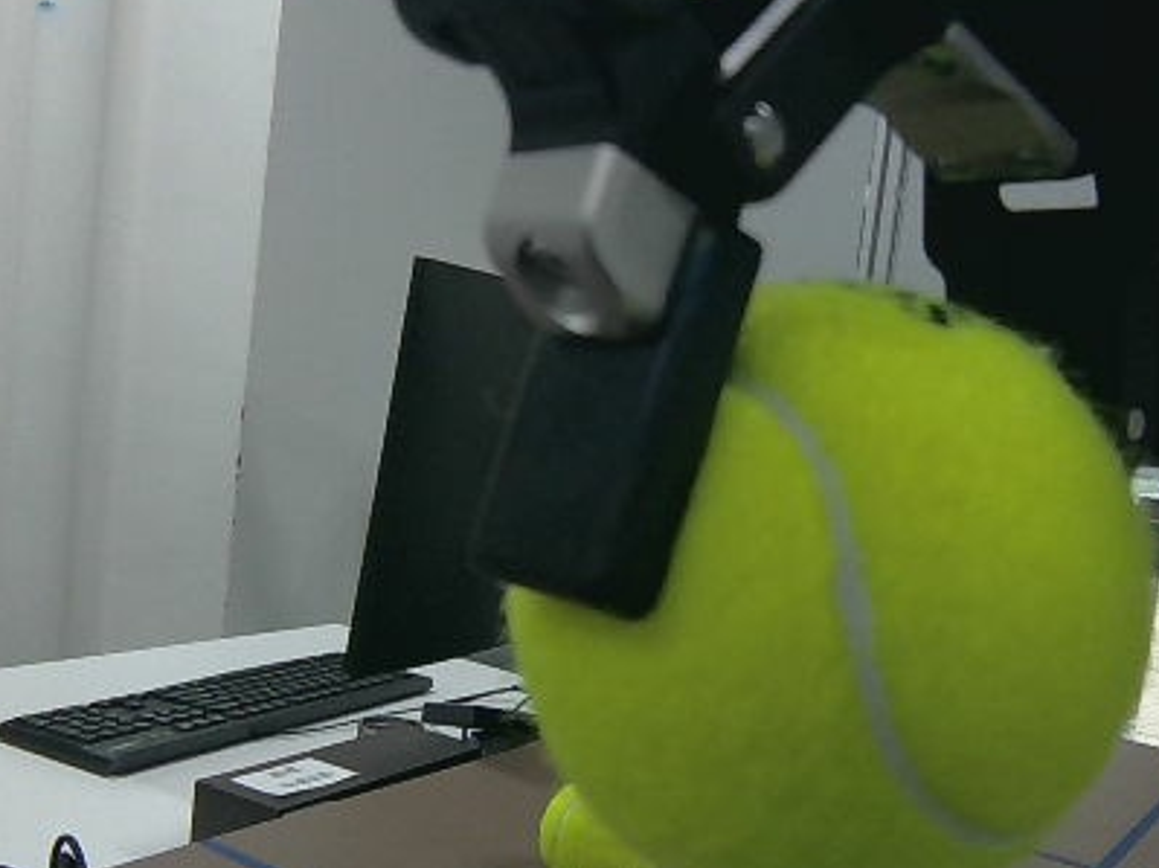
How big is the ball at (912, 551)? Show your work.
Actual size ≈ 6.5 cm
Edges: (656, 862), (1059, 374)
Apparent size = √((1059 - 656)² + (862 - 374)²) = 633 px
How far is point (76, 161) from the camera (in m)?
2.274
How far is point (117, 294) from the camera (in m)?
2.319
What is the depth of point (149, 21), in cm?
225.8
